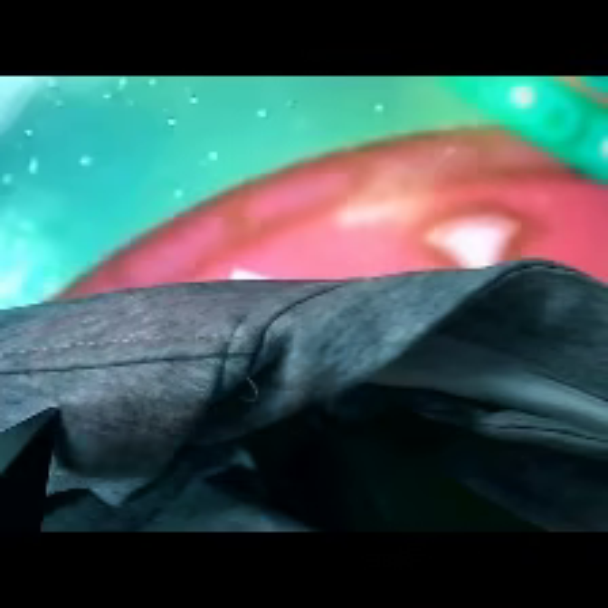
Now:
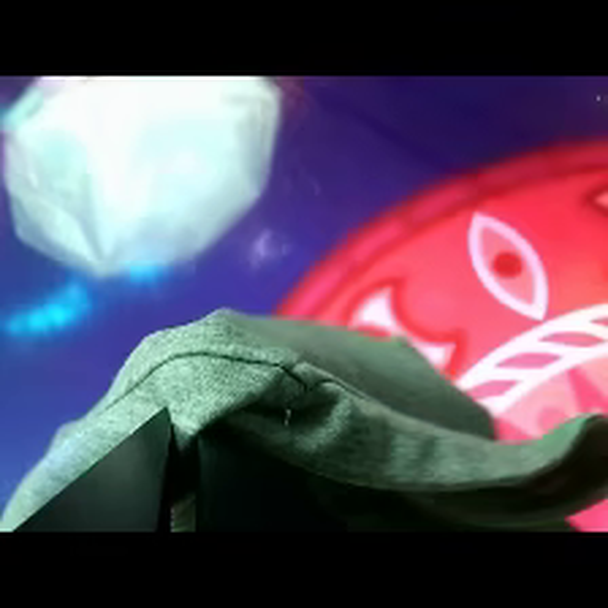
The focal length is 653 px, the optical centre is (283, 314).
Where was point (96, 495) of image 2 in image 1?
on the gripper
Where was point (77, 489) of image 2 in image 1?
on the gripper
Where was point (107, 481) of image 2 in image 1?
on the gripper
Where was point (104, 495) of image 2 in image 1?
on the gripper
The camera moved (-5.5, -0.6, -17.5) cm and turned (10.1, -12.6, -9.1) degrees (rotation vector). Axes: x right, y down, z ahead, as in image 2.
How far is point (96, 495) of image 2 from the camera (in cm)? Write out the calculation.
Same point in image 1: it moves with the camera, so can't triangulate
Estimated depth ≈ 11.1 cm
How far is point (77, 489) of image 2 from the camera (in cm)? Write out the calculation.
Same point in image 1: it moves with the camera, so can't triangulate
Estimated depth ≈ 11.2 cm
